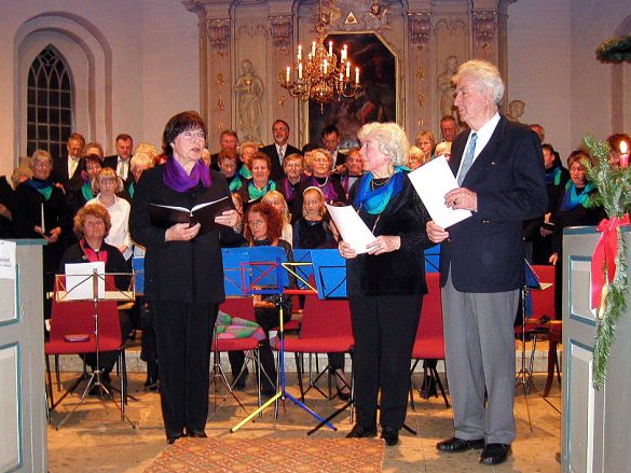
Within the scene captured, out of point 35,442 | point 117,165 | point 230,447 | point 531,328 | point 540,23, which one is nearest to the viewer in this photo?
point 35,442

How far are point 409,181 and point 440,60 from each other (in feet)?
28.7

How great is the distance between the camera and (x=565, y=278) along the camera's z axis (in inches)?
150

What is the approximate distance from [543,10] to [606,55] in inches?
408

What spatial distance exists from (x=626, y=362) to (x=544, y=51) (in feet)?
35.8

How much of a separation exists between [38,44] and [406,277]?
10314 millimetres

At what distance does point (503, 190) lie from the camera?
4.33m

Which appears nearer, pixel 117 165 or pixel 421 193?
pixel 421 193

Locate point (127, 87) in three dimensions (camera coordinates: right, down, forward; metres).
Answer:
(-3.05, -2.42, 13.81)

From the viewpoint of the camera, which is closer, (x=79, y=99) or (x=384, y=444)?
(x=384, y=444)

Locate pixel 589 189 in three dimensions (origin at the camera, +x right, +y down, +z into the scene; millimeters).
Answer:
(2384, -413, 7375)

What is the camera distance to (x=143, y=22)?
548 inches

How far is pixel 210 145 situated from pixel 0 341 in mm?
9666

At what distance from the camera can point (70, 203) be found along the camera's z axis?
8.92 m

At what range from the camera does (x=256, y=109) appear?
524 inches

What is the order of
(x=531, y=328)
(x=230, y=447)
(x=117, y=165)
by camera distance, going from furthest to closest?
1. (x=117, y=165)
2. (x=531, y=328)
3. (x=230, y=447)

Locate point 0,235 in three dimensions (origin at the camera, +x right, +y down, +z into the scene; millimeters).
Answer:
(-3181, -11, 8601)

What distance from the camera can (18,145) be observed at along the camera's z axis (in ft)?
41.5

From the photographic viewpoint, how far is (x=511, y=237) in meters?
4.35

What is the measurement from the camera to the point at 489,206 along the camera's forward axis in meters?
4.20

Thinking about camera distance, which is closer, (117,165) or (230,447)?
(230,447)

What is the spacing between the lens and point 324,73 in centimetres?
1071

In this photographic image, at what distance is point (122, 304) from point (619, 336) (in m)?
4.72
